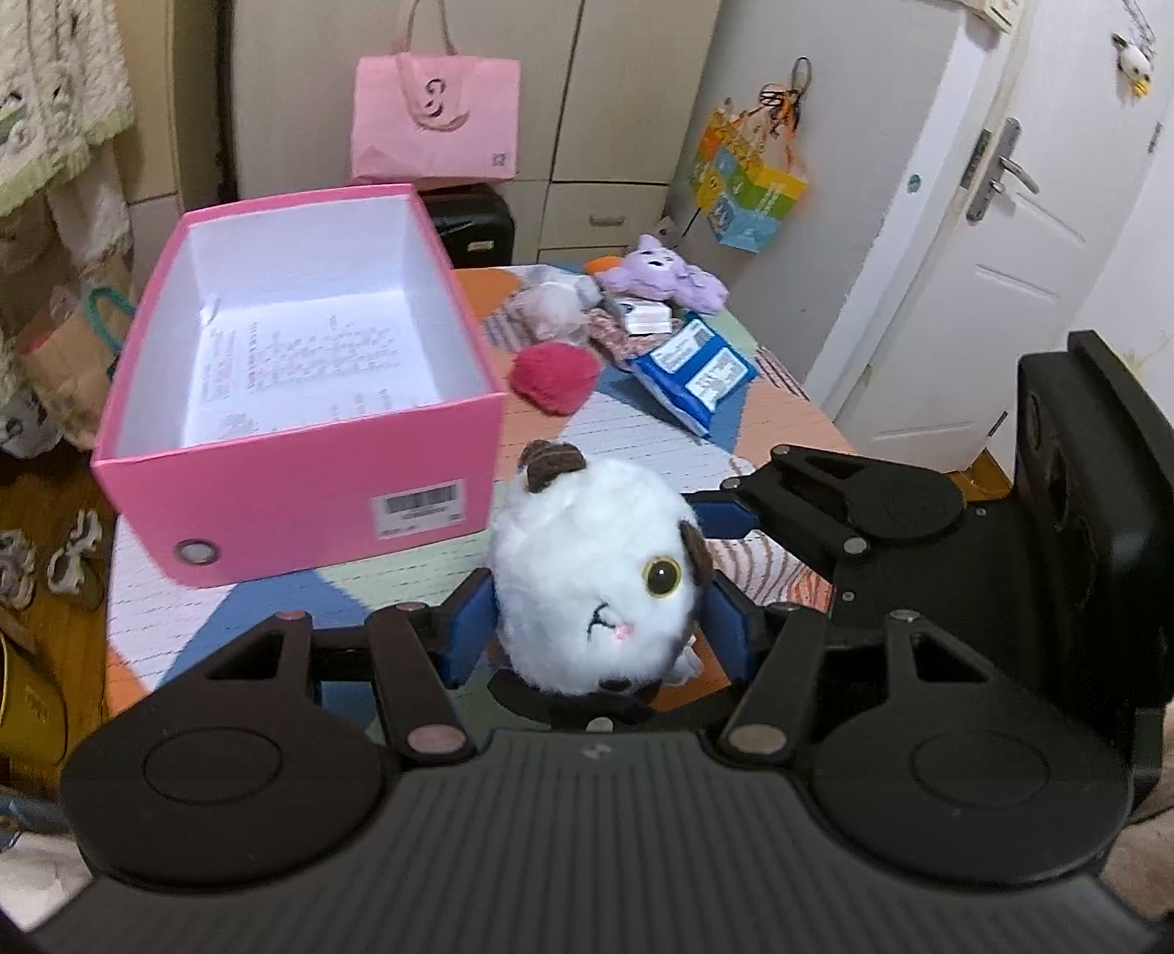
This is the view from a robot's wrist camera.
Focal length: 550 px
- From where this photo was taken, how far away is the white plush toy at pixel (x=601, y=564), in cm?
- 13.4 cm or so.
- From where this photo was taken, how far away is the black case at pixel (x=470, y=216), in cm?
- 94.1 cm or so.
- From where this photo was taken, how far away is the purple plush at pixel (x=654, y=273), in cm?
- 47.3 cm or so.
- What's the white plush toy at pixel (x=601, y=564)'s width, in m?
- Just about 0.058 m.
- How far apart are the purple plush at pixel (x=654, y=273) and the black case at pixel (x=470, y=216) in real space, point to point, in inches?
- Roughly 24.2 in.
